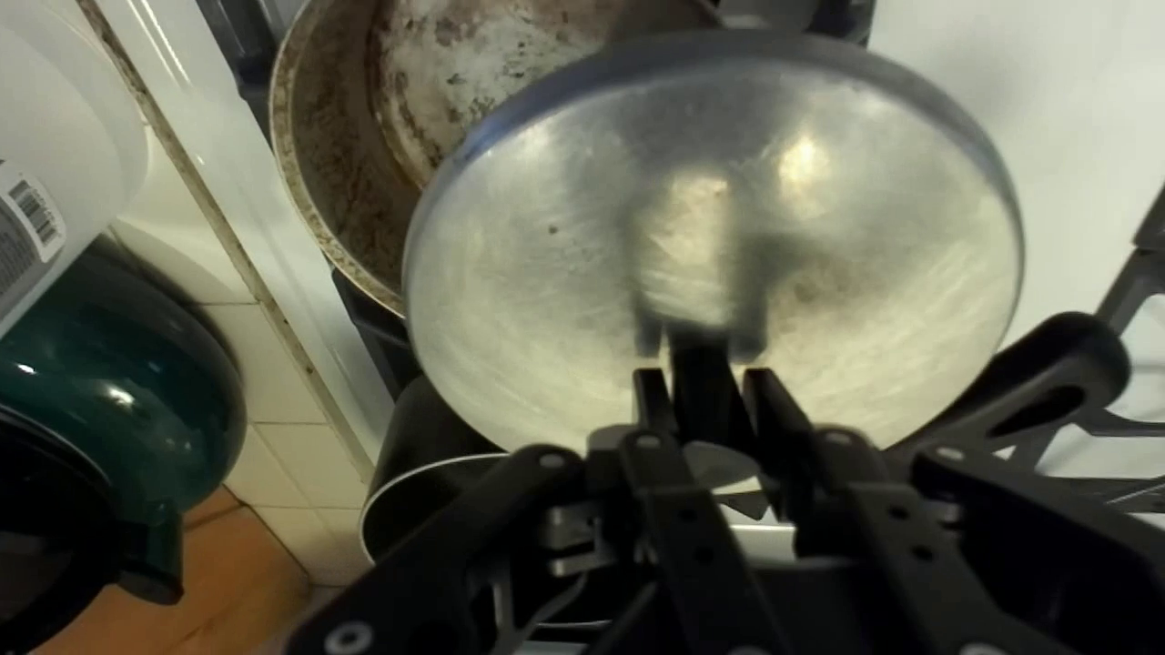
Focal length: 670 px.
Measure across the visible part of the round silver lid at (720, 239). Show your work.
True size ≈ 13.5 cm
Edges: (407, 244), (1020, 235)
Size in the image = √((1020 - 407)² + (244 - 235)²) = 613 px
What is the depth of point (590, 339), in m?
0.166
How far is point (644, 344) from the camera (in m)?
0.166
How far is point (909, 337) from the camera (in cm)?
16.2
